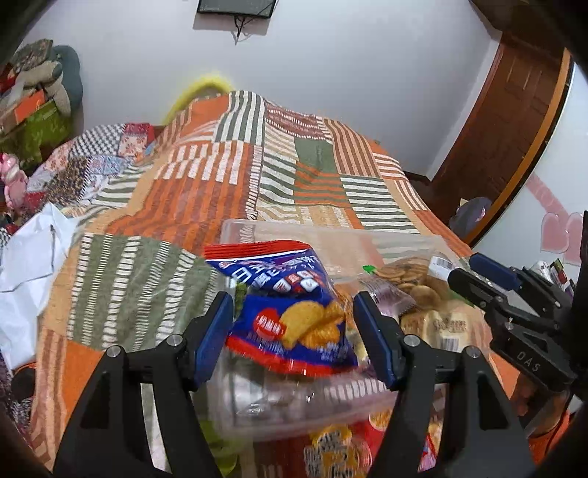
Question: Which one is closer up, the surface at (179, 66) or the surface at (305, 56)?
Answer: the surface at (179, 66)

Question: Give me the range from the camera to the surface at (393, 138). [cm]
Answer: 160.5 cm

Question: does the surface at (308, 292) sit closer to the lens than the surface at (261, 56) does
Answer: yes

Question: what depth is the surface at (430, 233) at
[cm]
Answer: 39.1 cm

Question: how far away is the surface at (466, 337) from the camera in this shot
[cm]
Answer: 15.9 cm

